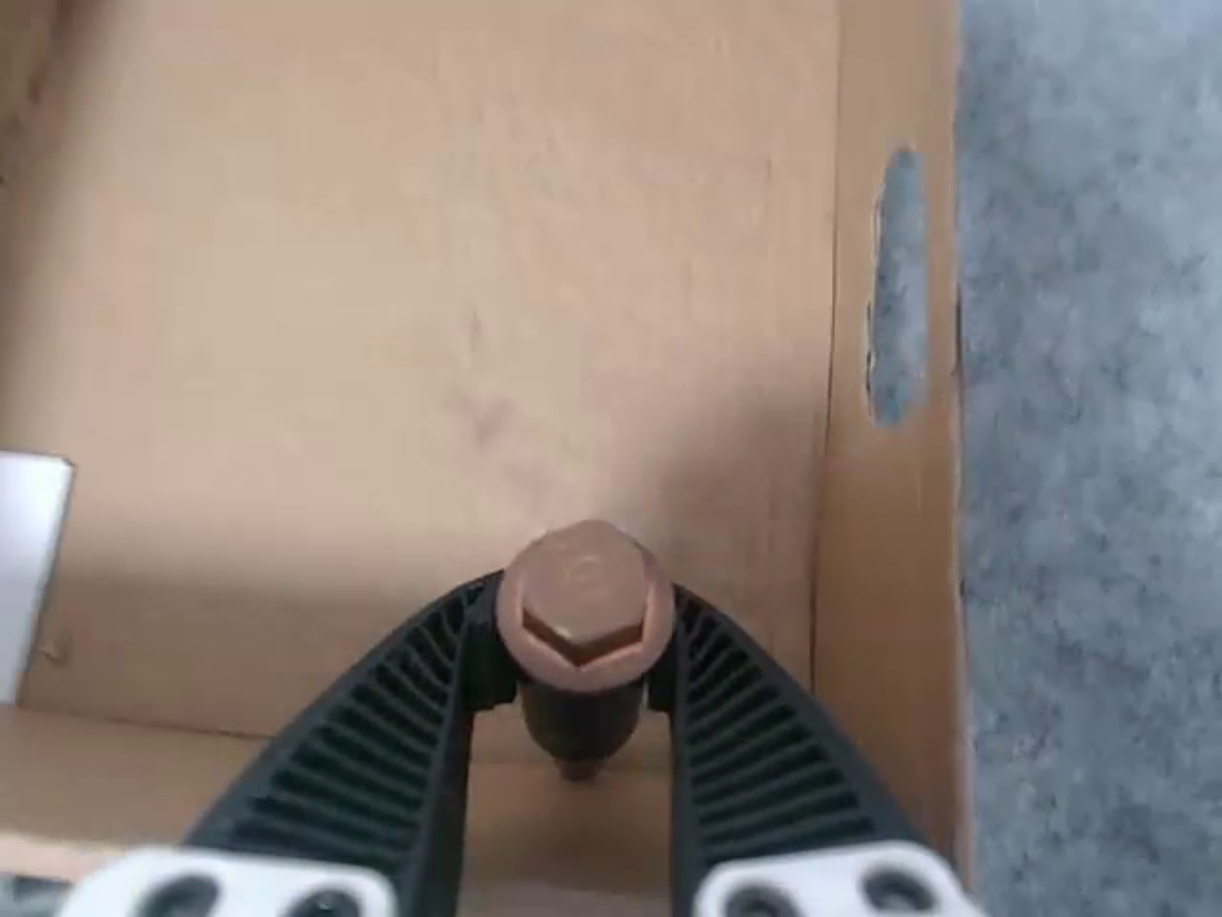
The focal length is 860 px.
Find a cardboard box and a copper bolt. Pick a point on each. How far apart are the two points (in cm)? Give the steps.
Cardboard box: at (388, 291), depth ~ 18.7 cm
Copper bolt: at (583, 600), depth ~ 10.6 cm
Offset across the image ~ 7.1 cm
Depth offset = 18.7 - 10.6 = 8.1 cm
Distance = sqrt(offset across the image**2 + depth offset**2) = sqrt(7.1**2 + 8.1**2) = 10.8 cm
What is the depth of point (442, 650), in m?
0.112
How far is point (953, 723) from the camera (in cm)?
10.5
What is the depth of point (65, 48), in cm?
20.0
